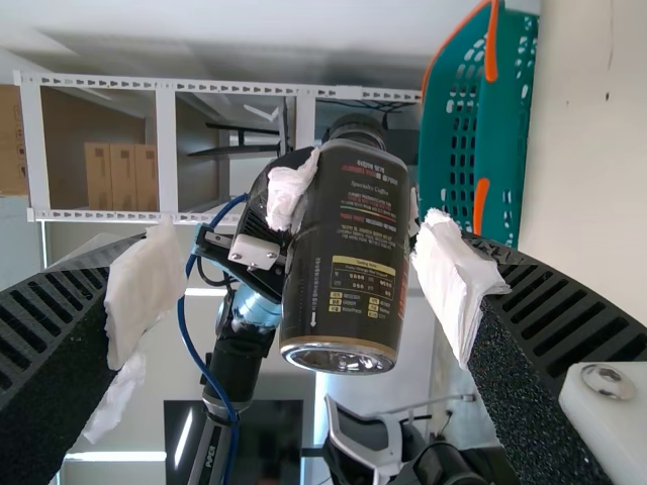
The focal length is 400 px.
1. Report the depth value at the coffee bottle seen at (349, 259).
It's 19.8 centimetres away.
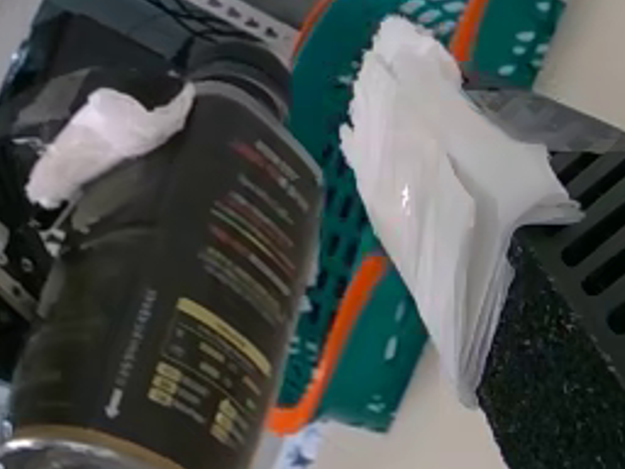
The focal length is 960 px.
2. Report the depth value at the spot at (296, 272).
It's 28.6 centimetres away.
